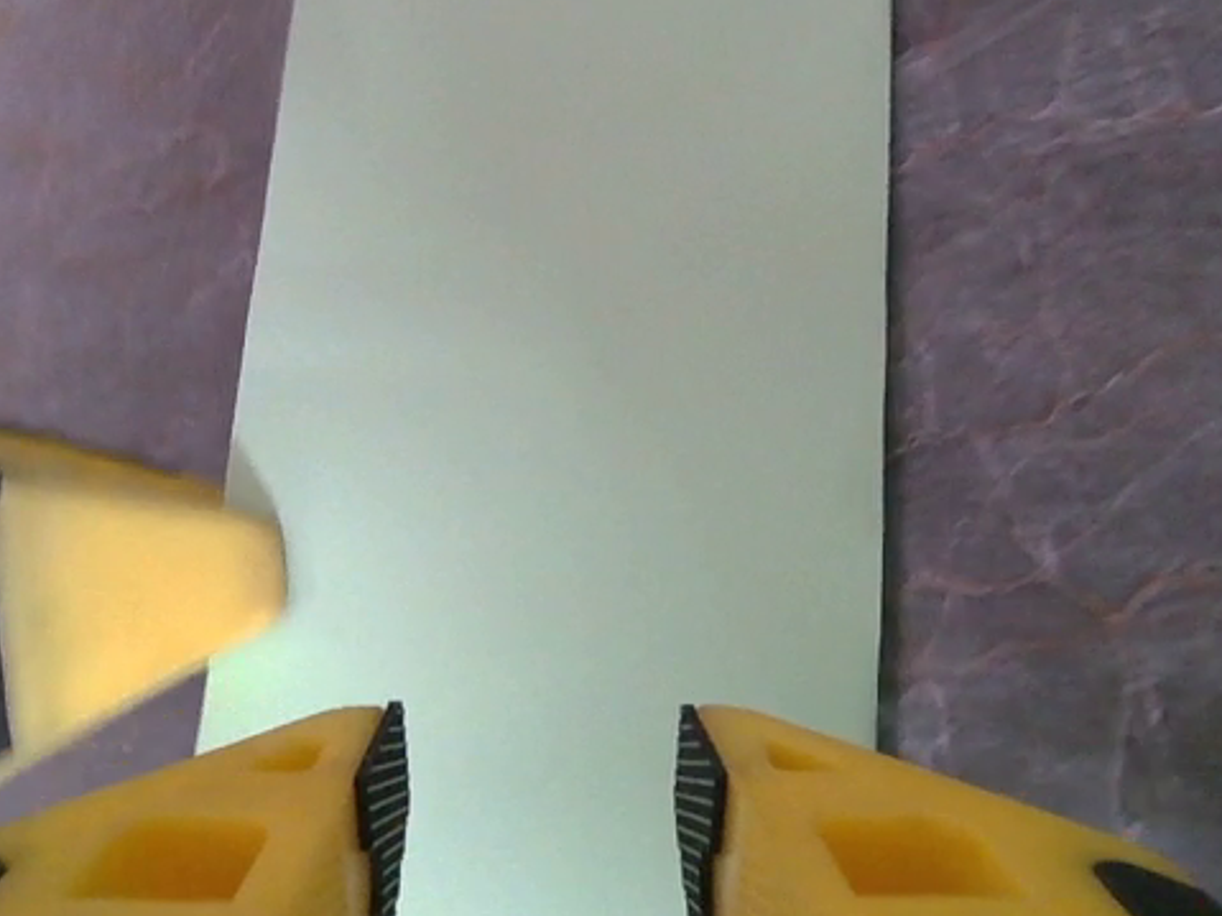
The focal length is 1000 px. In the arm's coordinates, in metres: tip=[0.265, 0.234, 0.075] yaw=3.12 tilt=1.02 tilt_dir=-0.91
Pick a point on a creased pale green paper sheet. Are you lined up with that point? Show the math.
Creased pale green paper sheet: pixel (562, 406)
Spot straight below the gripper: (856, 721)
Error right in the picture ≈ -0.032 m
Error up in the picture ≈ 0.045 m
Picture right, in the arm's axes = (cos(yaw), sin(yaw)) = (cos(3.12), sin(3.12)) = (-1.000, 0.022)
Picture up, in the arm's axes = (-sin(yaw), cos(yaw)) = (-0.022, -1.000)
Move = error right × picture right + error up × picture up = -0.032 × (-1.000, 0.022) + 0.045 × (-0.022, -1.000) = (0.031, -0.046) m
New position = tip + move = (0.265, 0.234) + (0.031, -0.046) = (0.296, 0.188) m
Length of the move = √(0.031² + (-0.046)²) = 0.055 m
Lined up (within 0.02 m)? 0.055 ≥ 0.02, so no
